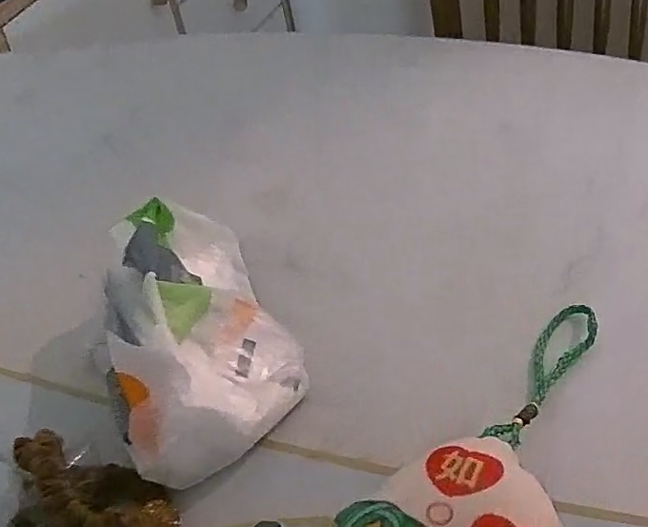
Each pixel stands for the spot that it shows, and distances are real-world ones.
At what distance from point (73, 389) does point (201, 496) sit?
3.61 inches

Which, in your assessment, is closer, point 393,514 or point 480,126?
point 393,514

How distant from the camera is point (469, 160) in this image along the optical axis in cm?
35.9

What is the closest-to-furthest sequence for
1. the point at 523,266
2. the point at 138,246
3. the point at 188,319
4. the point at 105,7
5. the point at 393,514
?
1. the point at 393,514
2. the point at 188,319
3. the point at 138,246
4. the point at 523,266
5. the point at 105,7

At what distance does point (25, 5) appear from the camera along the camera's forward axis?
69.6 cm

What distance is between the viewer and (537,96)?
39.0 cm

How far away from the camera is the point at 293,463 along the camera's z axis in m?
0.255

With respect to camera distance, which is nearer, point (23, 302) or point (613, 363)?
point (613, 363)

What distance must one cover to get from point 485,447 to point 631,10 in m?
0.909

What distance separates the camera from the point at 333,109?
1.382 ft

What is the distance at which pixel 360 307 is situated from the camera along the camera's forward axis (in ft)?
0.991

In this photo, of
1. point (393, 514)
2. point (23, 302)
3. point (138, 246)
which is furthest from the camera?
point (23, 302)

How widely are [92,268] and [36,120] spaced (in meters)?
0.211

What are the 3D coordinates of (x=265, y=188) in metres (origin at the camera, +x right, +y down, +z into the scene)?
(-0.032, -0.040, 0.377)

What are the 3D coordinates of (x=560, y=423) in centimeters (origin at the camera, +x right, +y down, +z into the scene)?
(8.4, 5.7, 24.1)

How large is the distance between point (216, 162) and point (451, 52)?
0.164m

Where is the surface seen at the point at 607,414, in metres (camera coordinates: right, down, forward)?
(0.102, 0.054, 0.239)

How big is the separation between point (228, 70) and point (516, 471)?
373mm

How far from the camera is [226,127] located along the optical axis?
1.415ft

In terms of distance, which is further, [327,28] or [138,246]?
[327,28]

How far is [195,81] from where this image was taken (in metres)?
0.487

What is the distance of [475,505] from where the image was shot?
184 mm

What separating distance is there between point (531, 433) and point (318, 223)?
6.02 inches
